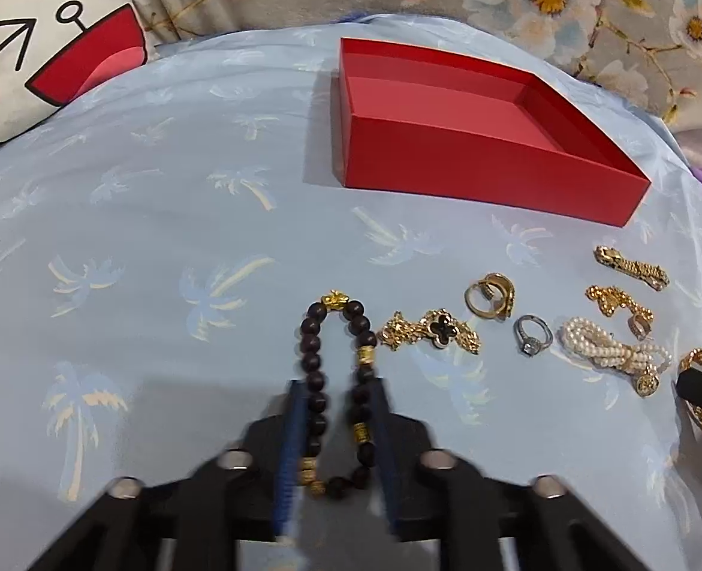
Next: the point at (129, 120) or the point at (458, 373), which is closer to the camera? the point at (458, 373)
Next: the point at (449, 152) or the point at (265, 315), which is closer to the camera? the point at (265, 315)
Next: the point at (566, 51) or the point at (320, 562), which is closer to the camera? the point at (320, 562)
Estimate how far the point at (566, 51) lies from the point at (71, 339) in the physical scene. 69.8 cm
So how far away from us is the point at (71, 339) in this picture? 12.7 cm
